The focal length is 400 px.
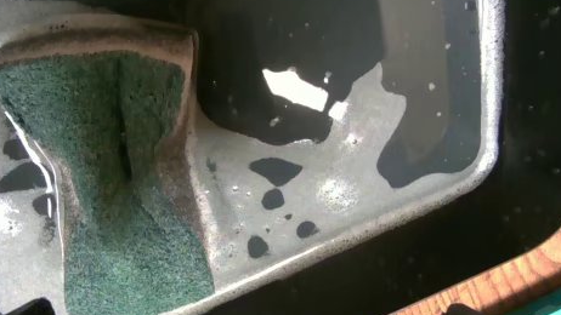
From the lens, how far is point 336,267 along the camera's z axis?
17.6cm

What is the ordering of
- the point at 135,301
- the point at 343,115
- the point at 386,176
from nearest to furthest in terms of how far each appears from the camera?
the point at 135,301, the point at 343,115, the point at 386,176

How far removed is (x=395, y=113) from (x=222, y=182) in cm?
7.1

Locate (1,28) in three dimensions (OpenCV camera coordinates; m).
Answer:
(-0.076, -0.036, 0.104)

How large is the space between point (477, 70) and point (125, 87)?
5.13 inches

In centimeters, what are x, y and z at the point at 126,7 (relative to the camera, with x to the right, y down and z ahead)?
(-4.4, -4.3, 11.1)

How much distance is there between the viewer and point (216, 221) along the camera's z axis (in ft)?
0.509

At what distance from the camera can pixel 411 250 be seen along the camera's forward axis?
0.173 m

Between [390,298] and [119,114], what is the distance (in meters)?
0.124

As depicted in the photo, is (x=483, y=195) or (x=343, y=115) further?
(x=483, y=195)

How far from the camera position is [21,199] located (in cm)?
12.6

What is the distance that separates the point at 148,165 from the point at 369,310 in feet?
0.346

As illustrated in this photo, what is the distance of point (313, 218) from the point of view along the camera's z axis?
16.9 centimetres

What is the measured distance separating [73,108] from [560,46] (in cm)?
14.9

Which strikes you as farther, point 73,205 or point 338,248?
point 338,248

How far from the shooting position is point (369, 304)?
0.159 metres

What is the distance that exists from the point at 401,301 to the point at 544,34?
0.107m

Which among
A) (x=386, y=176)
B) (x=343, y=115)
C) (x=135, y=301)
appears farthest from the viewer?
(x=386, y=176)

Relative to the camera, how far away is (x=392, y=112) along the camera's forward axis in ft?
0.512

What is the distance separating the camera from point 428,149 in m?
0.170

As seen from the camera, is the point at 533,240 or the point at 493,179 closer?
the point at 533,240

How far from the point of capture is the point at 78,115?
0.093 m

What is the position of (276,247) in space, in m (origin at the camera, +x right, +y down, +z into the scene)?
(-0.002, 0.040, 0.171)
